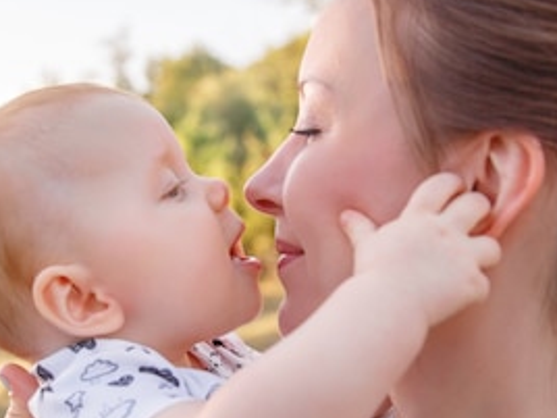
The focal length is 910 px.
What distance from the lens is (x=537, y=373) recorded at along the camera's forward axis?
1.52m

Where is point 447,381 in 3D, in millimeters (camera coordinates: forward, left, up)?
(1554, -289, -296)

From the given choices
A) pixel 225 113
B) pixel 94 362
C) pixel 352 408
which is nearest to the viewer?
pixel 352 408

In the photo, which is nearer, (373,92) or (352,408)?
(352,408)

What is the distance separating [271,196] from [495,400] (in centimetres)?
54

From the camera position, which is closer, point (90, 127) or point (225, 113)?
point (90, 127)

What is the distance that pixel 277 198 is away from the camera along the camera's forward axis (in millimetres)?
1692

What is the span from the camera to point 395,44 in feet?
4.99

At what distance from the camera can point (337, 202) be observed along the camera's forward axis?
5.04ft

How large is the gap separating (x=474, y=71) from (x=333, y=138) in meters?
0.25

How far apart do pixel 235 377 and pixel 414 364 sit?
50cm

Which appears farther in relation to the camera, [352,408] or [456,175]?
[456,175]

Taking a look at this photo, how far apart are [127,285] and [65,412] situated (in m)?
0.24

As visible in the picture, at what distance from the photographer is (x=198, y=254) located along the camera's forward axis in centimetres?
157

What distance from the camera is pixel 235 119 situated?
27.7 meters

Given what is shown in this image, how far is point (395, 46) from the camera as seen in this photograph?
59.8 inches

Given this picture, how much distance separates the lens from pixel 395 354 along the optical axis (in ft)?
3.82

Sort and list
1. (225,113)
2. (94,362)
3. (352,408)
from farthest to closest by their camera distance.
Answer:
(225,113)
(94,362)
(352,408)

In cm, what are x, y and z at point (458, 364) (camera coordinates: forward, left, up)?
(154, -30, -26)

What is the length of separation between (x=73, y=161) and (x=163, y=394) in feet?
1.47

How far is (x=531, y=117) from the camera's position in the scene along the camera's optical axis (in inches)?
56.9

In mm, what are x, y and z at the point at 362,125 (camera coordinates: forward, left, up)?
(1534, -139, 138)

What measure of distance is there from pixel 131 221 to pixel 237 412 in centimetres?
49
